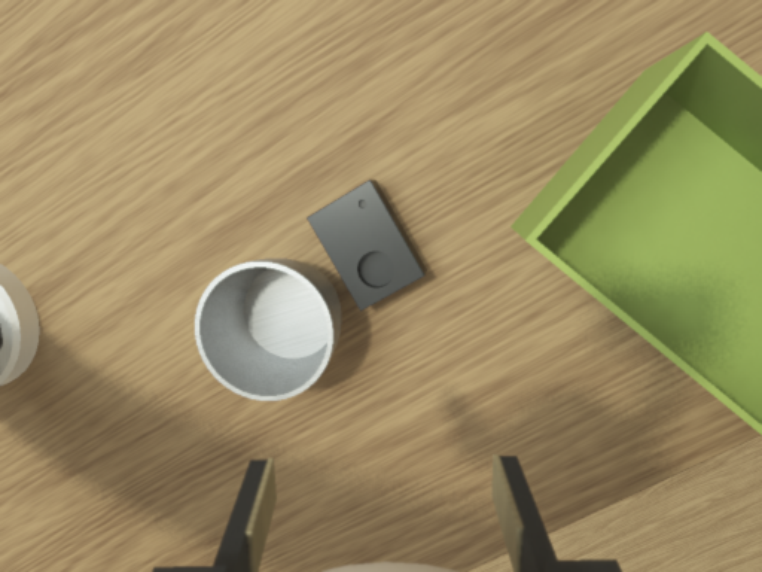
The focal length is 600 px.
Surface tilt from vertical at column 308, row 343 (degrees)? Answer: 89
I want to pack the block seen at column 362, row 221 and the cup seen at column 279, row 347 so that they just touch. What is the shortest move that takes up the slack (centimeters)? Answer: 0.8
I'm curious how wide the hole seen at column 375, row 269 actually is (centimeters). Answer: 2.1
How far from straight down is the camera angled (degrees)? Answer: 12
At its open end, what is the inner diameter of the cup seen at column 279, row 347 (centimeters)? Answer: 7.0
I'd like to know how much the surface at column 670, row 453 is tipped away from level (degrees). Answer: 0
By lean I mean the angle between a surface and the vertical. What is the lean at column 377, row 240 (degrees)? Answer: 90
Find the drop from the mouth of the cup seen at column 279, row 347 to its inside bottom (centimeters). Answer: 5.1
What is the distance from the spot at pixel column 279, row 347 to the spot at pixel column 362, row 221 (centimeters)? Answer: 9.9
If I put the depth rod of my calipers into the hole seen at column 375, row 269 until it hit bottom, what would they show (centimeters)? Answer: 0.8
